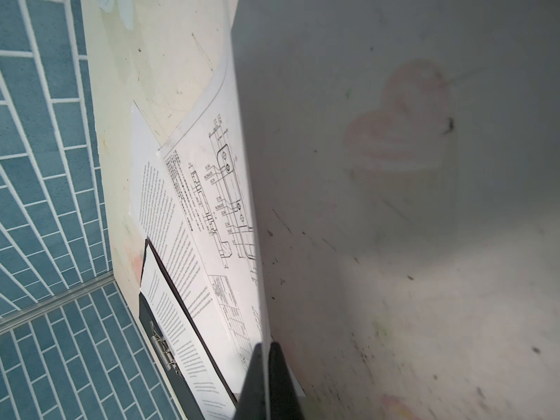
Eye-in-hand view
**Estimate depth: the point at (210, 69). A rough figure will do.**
The camera is 6in from the point at (210, 69).

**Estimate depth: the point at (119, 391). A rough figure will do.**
The camera is 28in from the point at (119, 391).

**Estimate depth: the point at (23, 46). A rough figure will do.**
The camera is 11in from the point at (23, 46).

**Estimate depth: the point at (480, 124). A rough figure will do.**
The camera is 3in from the point at (480, 124).

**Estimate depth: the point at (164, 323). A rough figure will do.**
The camera is 17in from the point at (164, 323).

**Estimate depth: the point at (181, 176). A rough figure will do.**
The camera is 8in from the point at (181, 176).

